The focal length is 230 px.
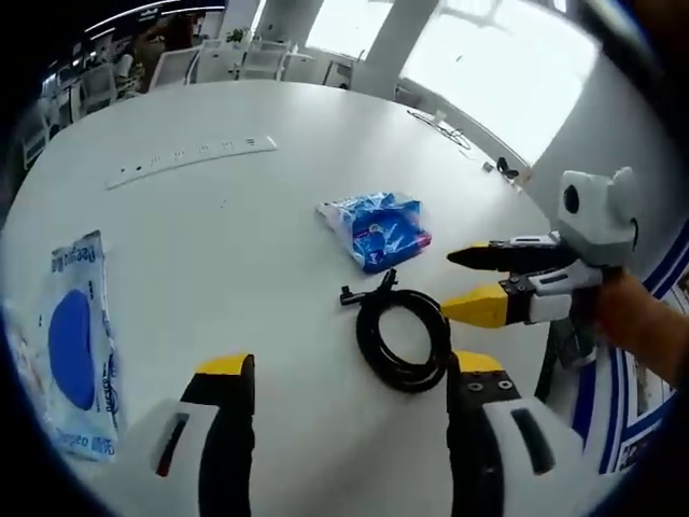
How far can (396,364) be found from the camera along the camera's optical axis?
0.18 m

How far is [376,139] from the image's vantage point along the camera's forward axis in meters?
0.52

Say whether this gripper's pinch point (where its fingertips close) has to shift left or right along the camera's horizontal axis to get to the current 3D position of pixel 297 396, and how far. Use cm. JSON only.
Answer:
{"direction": "left", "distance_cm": 3.7}

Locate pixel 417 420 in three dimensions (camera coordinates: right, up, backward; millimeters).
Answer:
(59, -146, -157)

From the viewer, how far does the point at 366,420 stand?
0.482 feet

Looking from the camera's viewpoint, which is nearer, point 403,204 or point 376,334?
point 376,334

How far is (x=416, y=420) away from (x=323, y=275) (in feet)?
0.54

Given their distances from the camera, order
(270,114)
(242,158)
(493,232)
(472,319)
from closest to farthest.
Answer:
(472,319), (242,158), (270,114), (493,232)

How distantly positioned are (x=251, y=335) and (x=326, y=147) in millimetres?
357

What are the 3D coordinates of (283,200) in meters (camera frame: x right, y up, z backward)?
(-0.082, 0.067, -0.263)

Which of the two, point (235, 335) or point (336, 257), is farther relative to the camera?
point (336, 257)

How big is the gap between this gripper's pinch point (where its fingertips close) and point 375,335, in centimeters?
6.8

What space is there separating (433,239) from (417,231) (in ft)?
0.15

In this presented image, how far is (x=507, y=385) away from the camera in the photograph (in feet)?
0.20

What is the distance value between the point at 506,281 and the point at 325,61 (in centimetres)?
357.2

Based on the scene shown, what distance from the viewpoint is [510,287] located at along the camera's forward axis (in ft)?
0.41

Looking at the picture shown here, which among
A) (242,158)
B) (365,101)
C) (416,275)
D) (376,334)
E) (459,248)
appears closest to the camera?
(376,334)

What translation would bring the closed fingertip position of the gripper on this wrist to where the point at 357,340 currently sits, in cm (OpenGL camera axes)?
(0.9, -2.3, -6.4)

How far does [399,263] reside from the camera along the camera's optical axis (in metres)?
0.27

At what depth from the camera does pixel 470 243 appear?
0.37 metres

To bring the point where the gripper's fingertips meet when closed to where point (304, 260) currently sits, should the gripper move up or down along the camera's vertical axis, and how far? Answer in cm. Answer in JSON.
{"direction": "up", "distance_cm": 4.7}

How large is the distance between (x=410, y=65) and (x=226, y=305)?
2.86 m

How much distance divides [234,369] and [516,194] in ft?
4.22

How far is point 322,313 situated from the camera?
0.19m

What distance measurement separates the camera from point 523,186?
1.07 meters

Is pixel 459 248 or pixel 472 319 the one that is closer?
pixel 472 319

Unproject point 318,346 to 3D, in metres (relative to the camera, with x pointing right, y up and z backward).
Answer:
(-0.027, -0.074, -0.174)
